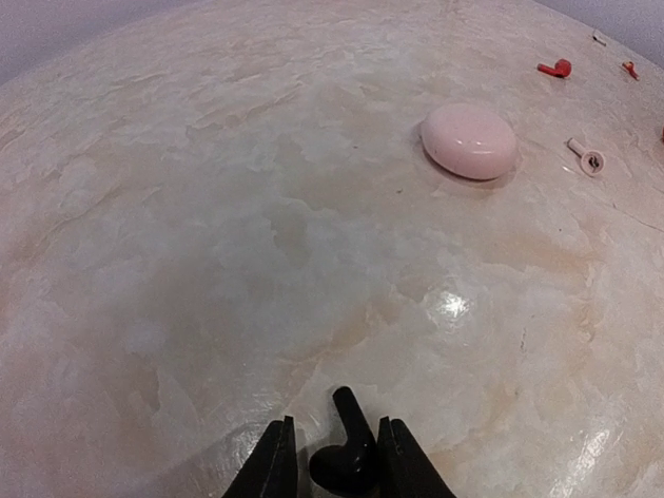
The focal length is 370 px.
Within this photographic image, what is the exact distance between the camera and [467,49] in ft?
0.923

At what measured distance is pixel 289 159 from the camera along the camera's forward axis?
175mm

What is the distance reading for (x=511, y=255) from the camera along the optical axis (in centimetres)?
14.0

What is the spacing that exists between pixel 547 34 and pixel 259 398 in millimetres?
493

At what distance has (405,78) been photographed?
0.234m

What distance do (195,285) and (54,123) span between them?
20.6 centimetres

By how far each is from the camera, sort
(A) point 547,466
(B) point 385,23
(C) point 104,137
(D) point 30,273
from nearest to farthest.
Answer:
(A) point 547,466, (D) point 30,273, (C) point 104,137, (B) point 385,23

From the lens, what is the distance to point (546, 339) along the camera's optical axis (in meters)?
0.117

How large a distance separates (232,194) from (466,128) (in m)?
0.113

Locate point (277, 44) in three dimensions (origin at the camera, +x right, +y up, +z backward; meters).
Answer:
(-0.044, 0.167, -0.272)

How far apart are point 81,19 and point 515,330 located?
0.549 m

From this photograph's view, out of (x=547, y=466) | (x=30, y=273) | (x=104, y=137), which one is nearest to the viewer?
(x=547, y=466)

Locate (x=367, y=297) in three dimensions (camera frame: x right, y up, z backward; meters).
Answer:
(0.012, -0.017, -0.129)

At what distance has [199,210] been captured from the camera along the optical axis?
0.154 metres

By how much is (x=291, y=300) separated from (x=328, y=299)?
1.3 cm

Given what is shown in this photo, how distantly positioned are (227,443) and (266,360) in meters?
0.030

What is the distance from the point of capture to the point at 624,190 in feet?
0.559

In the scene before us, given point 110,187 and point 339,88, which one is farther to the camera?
point 339,88

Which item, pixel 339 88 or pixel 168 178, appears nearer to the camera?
pixel 168 178

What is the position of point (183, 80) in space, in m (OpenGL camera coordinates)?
(-0.107, 0.121, -0.236)

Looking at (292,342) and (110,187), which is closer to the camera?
(292,342)

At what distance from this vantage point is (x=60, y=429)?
92 millimetres

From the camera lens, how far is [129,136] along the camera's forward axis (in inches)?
7.59
